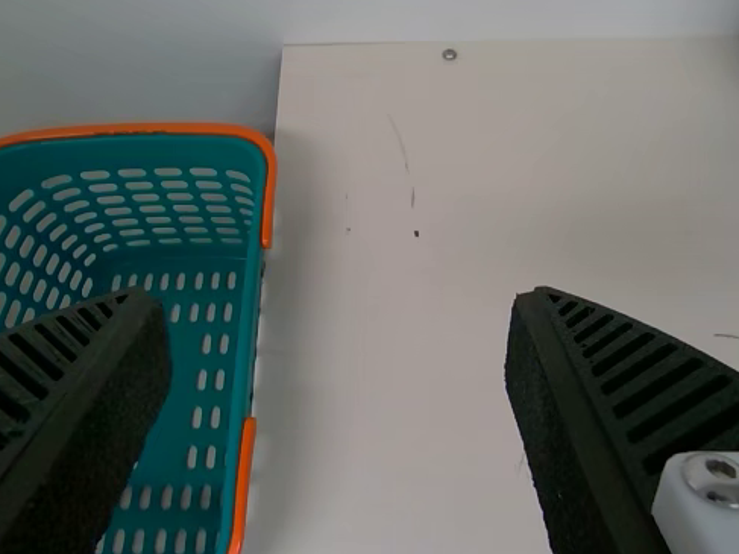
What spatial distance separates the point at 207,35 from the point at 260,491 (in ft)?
1.397

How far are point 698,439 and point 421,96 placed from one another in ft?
1.681

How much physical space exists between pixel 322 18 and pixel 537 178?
256 millimetres

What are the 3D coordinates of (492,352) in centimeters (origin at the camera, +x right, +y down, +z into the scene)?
(9.3, 5.7, 44.9)

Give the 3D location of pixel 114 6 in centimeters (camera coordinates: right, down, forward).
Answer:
(-23.9, -25.3, 54.3)

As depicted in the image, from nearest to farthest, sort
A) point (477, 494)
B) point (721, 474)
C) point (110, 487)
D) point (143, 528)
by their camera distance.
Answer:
1. point (721, 474)
2. point (110, 487)
3. point (477, 494)
4. point (143, 528)

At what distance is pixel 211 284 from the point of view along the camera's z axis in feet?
2.036

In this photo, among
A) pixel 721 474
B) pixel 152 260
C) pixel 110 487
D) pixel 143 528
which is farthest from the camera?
pixel 152 260

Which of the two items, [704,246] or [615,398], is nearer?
[615,398]

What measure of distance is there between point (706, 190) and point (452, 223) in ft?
0.734

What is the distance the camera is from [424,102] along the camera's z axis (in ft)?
1.809

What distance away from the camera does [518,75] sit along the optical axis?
0.562 metres

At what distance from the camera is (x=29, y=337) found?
0.096m

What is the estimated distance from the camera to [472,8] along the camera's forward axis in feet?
1.802

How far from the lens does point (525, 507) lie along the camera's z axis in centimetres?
40.4

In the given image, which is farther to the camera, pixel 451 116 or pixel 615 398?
pixel 451 116

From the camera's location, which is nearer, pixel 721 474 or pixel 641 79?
pixel 721 474

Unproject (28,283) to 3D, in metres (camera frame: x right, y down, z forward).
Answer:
(-0.300, 0.005, 0.524)

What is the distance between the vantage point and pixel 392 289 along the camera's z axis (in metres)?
0.474

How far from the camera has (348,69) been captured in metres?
0.572

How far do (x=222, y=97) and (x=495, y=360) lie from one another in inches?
16.63

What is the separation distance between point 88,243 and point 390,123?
12.70 inches

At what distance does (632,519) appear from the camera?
70mm
